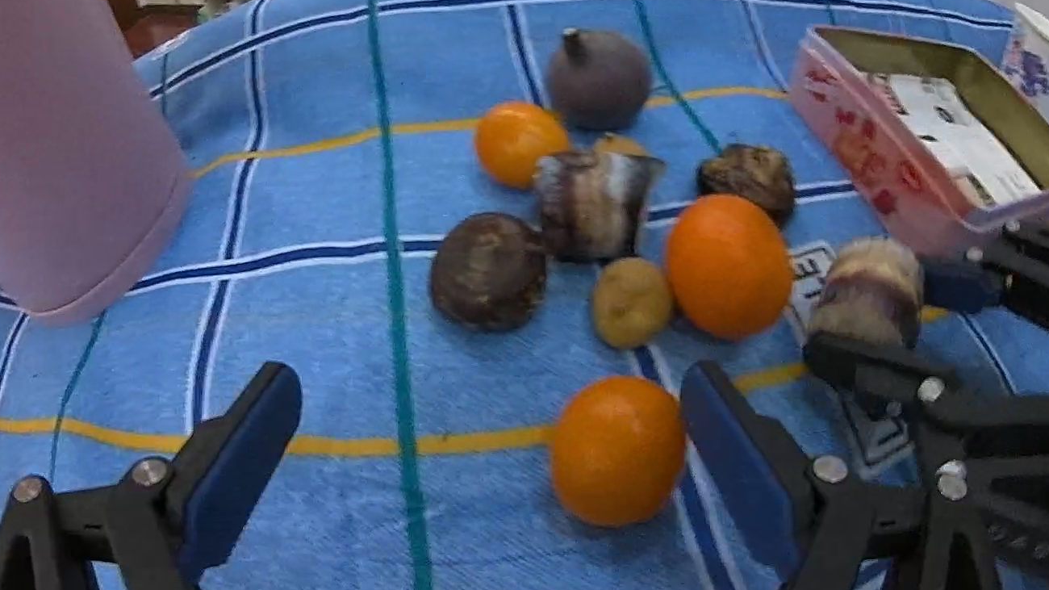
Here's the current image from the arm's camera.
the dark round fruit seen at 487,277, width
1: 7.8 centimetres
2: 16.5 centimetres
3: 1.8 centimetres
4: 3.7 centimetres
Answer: 4
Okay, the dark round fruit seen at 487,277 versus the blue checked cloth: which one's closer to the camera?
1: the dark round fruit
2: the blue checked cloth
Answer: 2
